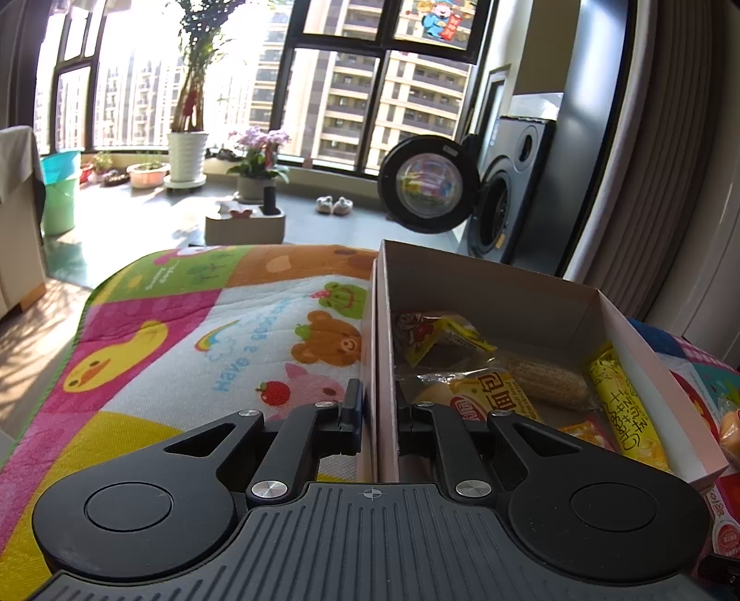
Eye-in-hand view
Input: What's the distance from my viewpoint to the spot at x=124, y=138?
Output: 226.7 centimeters
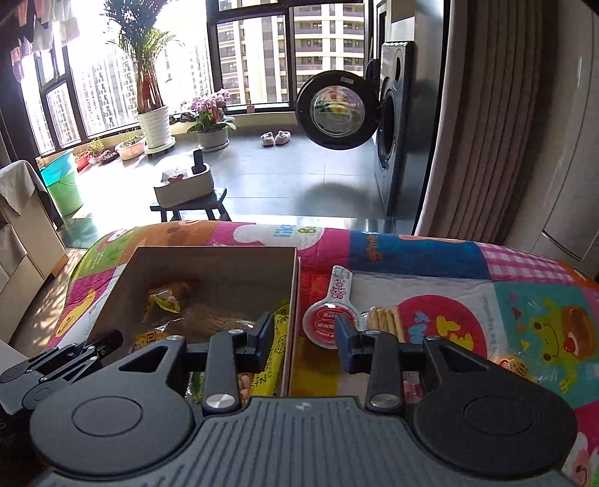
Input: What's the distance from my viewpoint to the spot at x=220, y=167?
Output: 186.3 centimeters
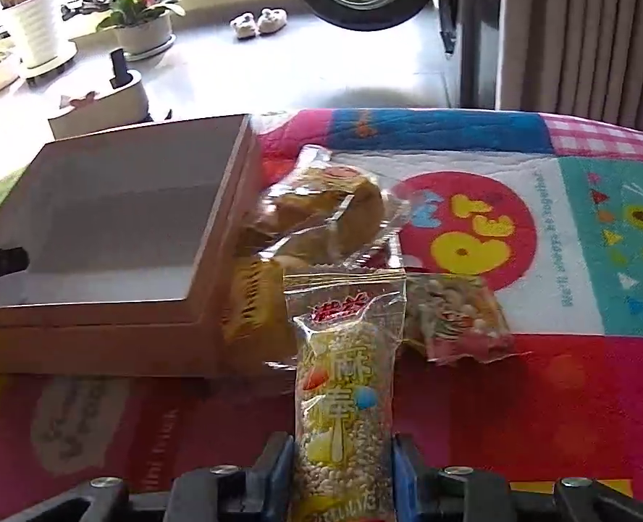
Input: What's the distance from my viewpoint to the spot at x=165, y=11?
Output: 219.9 centimeters
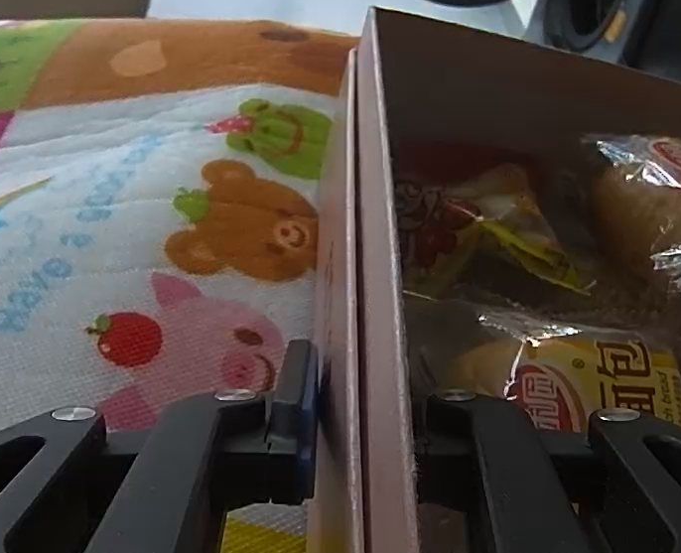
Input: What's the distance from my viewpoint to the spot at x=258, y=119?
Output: 27.8 centimeters
